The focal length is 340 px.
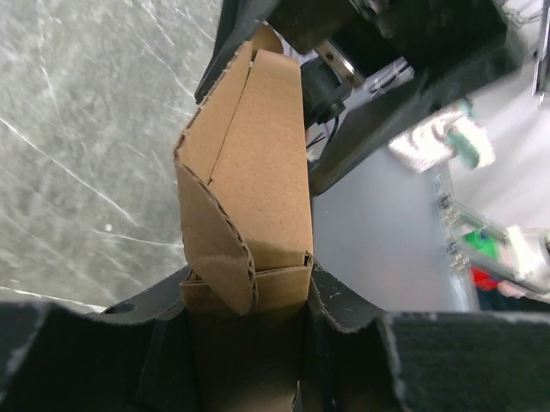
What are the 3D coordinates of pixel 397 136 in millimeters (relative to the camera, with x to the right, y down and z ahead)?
(69, -40, 186)

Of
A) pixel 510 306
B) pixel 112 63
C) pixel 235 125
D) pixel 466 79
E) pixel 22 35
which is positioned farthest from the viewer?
pixel 510 306

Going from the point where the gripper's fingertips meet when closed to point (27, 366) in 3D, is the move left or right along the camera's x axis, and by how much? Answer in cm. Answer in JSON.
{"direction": "left", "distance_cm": 1.7}

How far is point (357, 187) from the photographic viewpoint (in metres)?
0.65

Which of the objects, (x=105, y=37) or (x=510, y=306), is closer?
(x=105, y=37)

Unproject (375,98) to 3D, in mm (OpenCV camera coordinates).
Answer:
(62, -67, 204)

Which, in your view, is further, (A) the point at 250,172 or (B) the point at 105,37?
(B) the point at 105,37

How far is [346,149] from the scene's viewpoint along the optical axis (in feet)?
0.63

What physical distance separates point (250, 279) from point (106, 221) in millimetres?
348

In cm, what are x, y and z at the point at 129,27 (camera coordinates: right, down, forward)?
(-21.5, -27.0, 49.5)

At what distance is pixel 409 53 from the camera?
188 mm

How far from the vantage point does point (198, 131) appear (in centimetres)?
9.3

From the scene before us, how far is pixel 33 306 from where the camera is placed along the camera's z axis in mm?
34

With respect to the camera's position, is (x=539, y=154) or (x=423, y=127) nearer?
(x=423, y=127)

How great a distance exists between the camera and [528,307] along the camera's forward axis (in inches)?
31.42

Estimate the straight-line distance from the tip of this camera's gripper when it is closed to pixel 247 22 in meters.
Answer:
0.10

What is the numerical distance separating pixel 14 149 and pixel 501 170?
1.42m

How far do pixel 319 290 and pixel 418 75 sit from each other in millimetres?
147

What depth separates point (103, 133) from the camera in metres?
0.41

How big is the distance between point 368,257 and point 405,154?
288 mm

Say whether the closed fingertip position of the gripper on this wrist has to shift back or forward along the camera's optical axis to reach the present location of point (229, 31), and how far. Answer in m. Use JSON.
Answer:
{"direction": "forward", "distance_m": 0.032}

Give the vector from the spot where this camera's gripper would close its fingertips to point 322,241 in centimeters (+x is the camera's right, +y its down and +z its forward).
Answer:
(8.5, 3.6, 39.4)

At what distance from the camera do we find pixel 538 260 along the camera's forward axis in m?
0.84

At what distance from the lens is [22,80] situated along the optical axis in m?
0.38

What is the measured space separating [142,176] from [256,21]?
0.31 meters

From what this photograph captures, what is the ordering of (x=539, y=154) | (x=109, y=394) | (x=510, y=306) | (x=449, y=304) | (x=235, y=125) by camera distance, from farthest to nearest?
(x=539, y=154) > (x=510, y=306) > (x=449, y=304) > (x=235, y=125) > (x=109, y=394)

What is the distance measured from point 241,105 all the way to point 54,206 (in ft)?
1.02
